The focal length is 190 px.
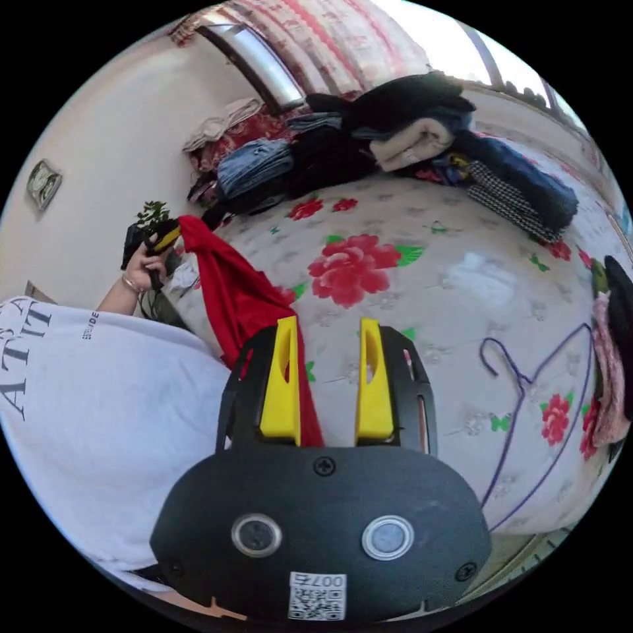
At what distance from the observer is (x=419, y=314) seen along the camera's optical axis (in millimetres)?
288

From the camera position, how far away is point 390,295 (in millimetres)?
327

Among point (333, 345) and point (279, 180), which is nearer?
point (333, 345)

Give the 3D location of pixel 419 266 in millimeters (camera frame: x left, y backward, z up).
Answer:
(-203, -327, 111)

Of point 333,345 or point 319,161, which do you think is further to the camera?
point 319,161

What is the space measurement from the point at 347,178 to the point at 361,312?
615 mm

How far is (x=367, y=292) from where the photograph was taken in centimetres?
34.9

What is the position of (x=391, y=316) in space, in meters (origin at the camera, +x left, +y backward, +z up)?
(-0.128, -0.308, 0.011)

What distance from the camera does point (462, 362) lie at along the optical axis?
0.226 m

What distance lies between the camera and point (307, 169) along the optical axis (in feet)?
2.007

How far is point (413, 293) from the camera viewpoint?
12.16 inches

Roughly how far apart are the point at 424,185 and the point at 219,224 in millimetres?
1176

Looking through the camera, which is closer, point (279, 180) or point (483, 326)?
point (483, 326)

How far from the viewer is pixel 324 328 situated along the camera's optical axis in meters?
0.353

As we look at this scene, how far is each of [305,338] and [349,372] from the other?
0.113 meters

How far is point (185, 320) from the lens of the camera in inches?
24.72

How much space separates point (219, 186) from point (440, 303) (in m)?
0.941

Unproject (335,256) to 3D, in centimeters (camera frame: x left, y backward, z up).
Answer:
(-4.4, -43.3, 16.2)

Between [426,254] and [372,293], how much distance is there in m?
0.151

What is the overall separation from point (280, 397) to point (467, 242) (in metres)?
0.463

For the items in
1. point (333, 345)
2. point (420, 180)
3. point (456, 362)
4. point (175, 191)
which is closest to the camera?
point (456, 362)

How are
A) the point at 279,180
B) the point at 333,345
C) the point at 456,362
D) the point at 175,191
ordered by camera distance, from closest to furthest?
the point at 456,362
the point at 333,345
the point at 279,180
the point at 175,191

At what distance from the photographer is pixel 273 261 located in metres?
0.535
